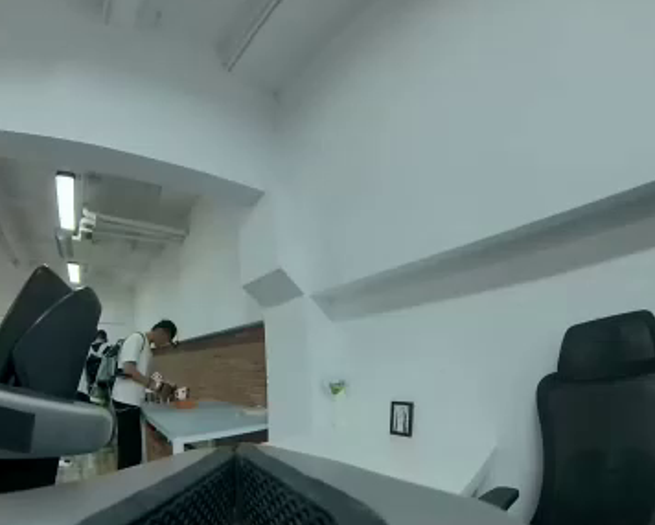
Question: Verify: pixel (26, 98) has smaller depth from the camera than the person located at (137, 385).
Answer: yes

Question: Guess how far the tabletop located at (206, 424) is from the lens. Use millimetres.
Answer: 1363 millimetres.

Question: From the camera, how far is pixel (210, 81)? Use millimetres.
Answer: Roughly 1602 millimetres.

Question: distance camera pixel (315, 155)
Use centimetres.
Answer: It's 162.4 centimetres away.

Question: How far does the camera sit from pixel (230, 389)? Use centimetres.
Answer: 216.9 centimetres.

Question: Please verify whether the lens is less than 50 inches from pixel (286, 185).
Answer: no

